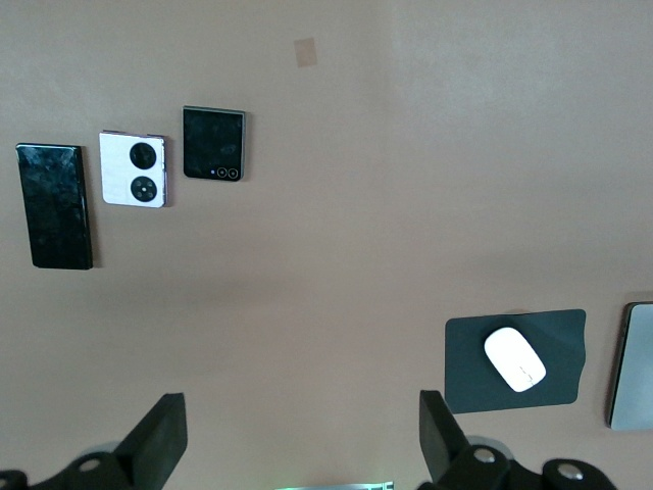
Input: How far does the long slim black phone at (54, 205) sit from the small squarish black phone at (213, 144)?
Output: 8.6 inches
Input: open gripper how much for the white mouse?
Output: 2.3 inches
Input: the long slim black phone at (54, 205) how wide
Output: 3.0 inches
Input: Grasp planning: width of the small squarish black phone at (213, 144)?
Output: 2.9 inches
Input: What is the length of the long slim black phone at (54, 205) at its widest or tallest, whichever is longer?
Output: 6.2 inches
